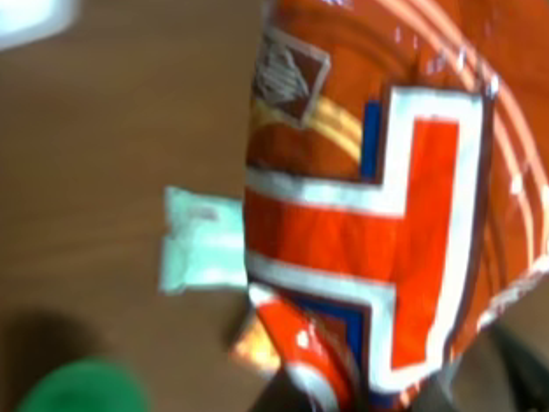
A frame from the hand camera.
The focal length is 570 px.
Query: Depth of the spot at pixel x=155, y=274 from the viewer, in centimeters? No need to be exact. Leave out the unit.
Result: 47
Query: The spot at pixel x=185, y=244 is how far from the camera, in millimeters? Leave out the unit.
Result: 467
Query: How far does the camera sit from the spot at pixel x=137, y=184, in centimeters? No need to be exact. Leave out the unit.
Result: 49
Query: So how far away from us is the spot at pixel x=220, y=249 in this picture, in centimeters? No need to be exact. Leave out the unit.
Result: 46
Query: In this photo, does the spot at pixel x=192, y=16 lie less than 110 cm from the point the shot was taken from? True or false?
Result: true
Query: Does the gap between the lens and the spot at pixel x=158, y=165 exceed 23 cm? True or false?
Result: true
